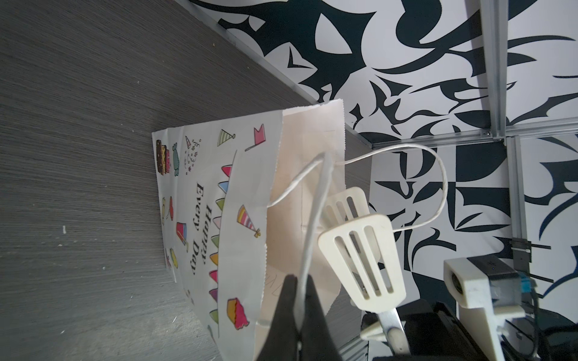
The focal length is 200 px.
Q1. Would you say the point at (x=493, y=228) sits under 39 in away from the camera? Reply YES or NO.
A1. YES

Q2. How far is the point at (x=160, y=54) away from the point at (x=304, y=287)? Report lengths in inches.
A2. 16.4 in

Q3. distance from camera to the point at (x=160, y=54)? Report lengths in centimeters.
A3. 33.9 cm

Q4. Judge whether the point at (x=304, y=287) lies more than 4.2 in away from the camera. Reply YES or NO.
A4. NO

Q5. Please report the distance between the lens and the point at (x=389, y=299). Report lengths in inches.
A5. 6.4 in

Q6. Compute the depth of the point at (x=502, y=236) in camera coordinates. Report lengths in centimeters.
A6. 62.8 cm

